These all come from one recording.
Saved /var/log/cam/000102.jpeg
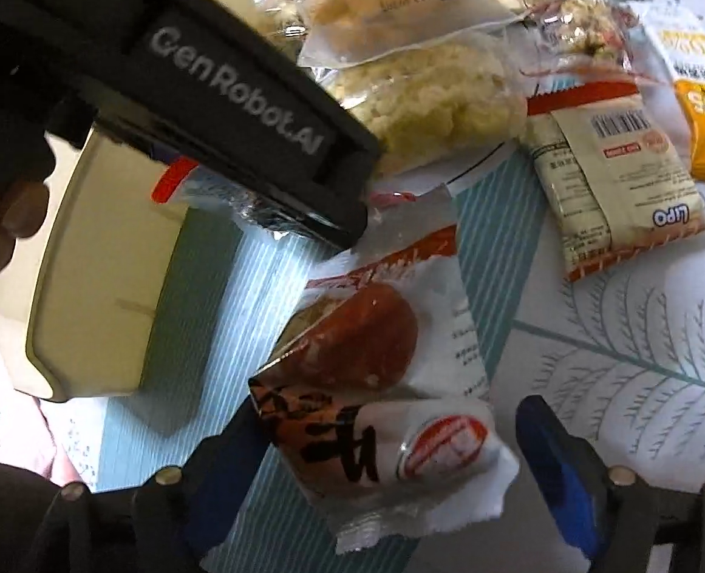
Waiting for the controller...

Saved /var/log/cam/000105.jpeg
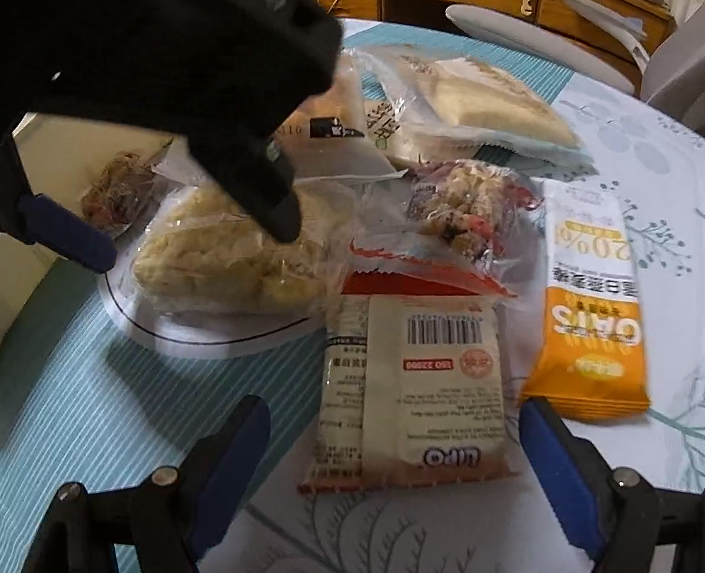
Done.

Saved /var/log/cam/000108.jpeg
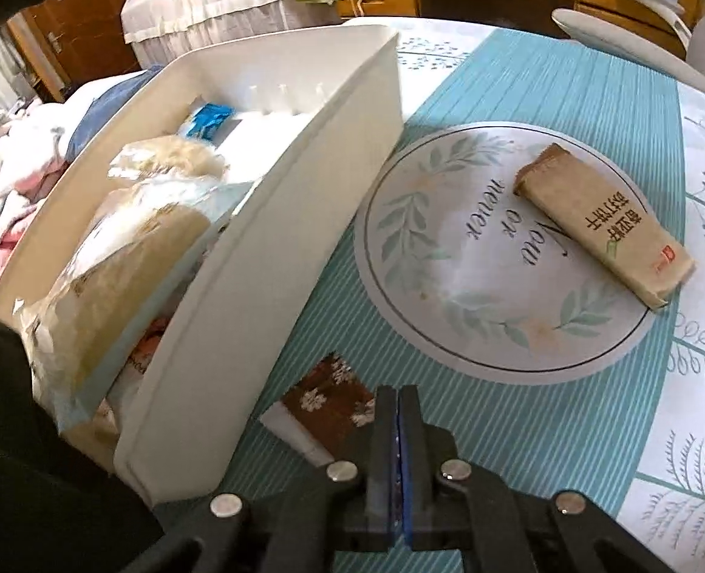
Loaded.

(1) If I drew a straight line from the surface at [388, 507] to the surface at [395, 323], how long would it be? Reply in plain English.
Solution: It comes to 13.5 centimetres.
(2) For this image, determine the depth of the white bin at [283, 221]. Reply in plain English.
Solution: 16.6 centimetres or so.
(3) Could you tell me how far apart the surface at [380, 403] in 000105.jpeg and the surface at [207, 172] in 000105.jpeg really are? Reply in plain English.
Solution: I'd say 8.6 centimetres.
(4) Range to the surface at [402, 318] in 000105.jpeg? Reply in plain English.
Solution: About 13.2 centimetres.
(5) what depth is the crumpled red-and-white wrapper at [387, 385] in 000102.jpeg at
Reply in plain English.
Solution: Approximately 9.1 centimetres.
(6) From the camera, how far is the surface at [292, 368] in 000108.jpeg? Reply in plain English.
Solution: I'd say 20.0 centimetres.
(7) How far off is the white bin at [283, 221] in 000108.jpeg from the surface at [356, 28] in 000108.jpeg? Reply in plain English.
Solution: Around 16.6 centimetres.
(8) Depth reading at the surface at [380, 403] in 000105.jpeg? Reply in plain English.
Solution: 11.5 centimetres.
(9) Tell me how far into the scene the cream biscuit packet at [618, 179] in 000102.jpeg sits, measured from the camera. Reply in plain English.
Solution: Its depth is about 10.1 centimetres.
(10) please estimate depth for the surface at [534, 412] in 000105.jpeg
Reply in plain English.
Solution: Roughly 9.7 centimetres from the viewpoint.
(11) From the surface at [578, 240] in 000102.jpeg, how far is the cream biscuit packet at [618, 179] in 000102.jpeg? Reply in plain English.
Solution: Straight line: 2.9 centimetres.
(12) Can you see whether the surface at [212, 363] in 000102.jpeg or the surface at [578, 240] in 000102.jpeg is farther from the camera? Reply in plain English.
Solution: The surface at [212, 363] in 000102.jpeg is further away.
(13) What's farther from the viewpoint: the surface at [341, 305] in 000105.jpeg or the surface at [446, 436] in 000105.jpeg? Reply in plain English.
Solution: That's the surface at [341, 305] in 000105.jpeg.
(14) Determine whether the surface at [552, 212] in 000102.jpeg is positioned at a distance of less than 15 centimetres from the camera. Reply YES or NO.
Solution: YES.
